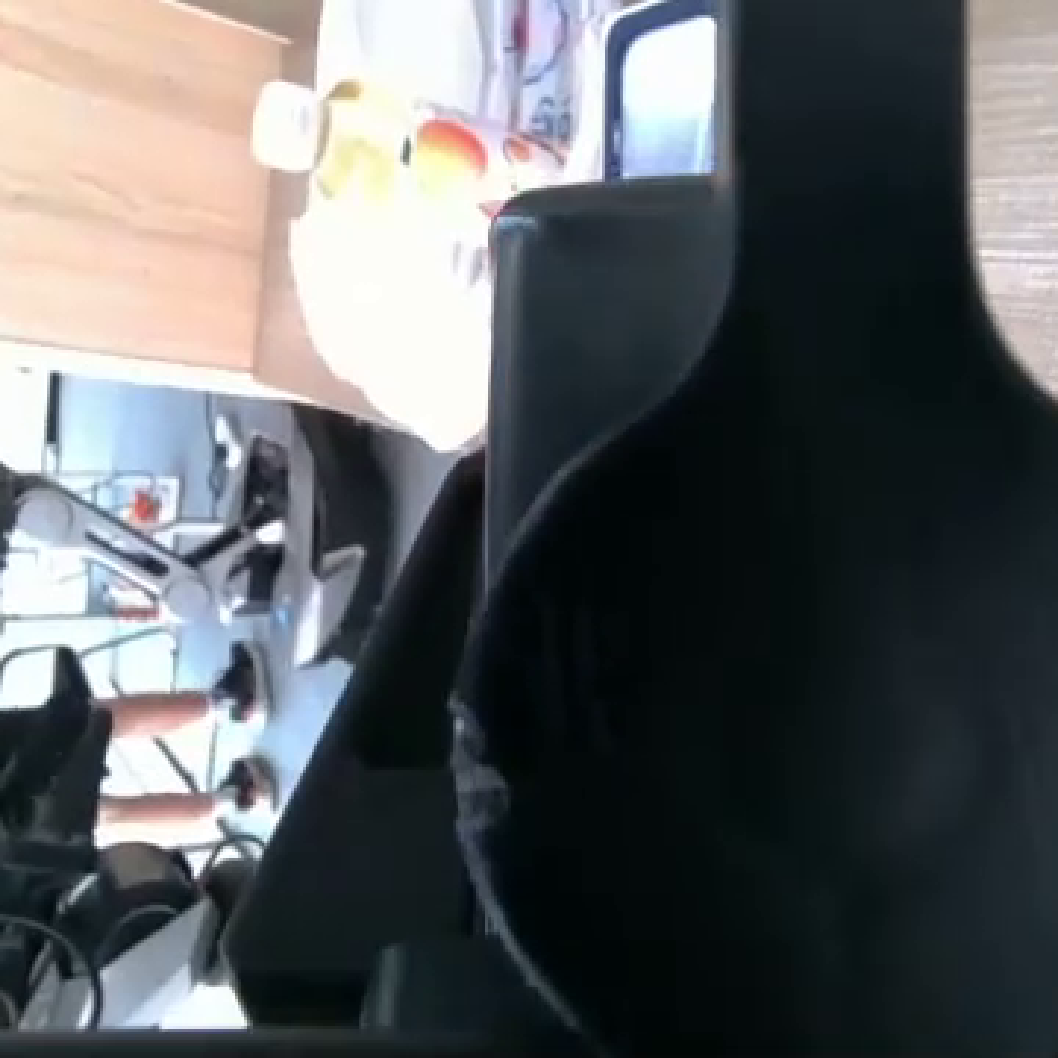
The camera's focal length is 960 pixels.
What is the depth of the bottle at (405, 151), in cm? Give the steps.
True size ≈ 5.2 cm
Opposite edges: (390, 205), (420, 103)
Apparent size = √((420 - 390)² + (205 - 103)²) = 106 px
Depth = focal length × true size / apparent size = 960 × 5.2 / 106 = 47.1 cm
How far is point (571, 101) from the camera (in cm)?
56.3
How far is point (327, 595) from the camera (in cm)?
206.3
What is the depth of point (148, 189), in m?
0.882
